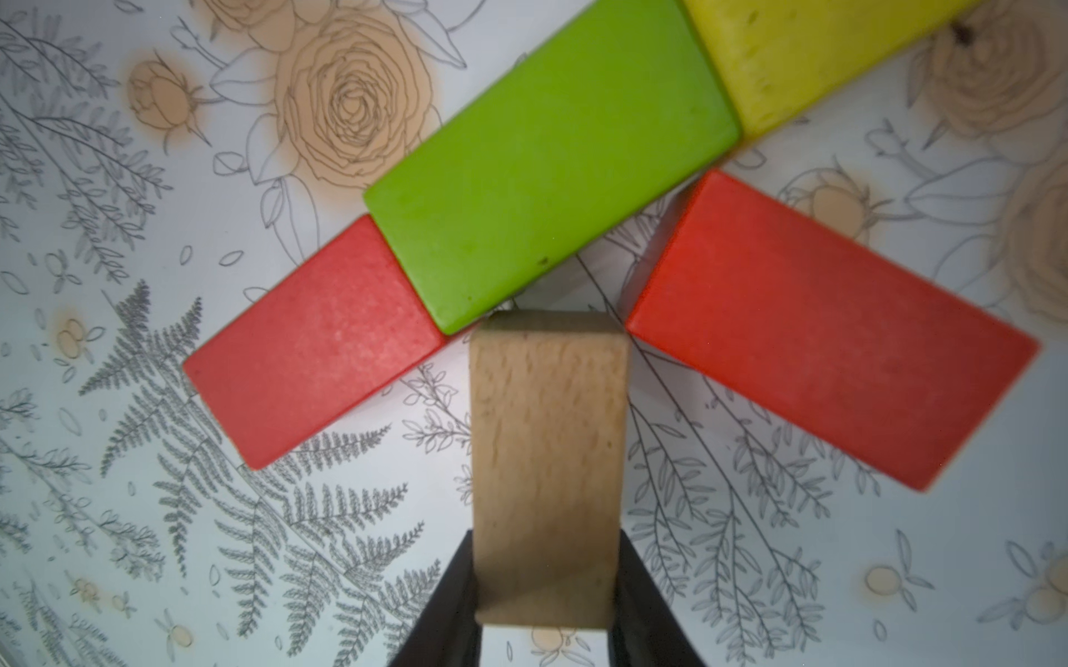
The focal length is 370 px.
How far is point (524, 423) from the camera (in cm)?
7.1
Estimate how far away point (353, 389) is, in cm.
7.9
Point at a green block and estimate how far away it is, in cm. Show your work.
Position in the image: (609, 114)
Edge pixels: (395, 254), (702, 48)
Size in pixels = √((702 − 395)² + (254 − 48)²) = 370 px
Actual size ≈ 6.1 cm
Depth = focal length × actual size / size in pixels = 370 × 6.1 / 370 = 6.1 cm
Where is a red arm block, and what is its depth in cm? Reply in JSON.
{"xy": [339, 329], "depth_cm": 7.7}
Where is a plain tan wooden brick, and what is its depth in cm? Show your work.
Position in the image: (550, 362)
Edge pixels: (472, 466), (622, 471)
Size in pixels = √((622 − 472)² + (471 − 466)²) = 150 px
Actual size ≈ 2.9 cm
Depth = focal length × actual size / size in pixels = 370 × 2.9 / 150 = 7.2 cm
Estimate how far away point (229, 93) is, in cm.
10.1
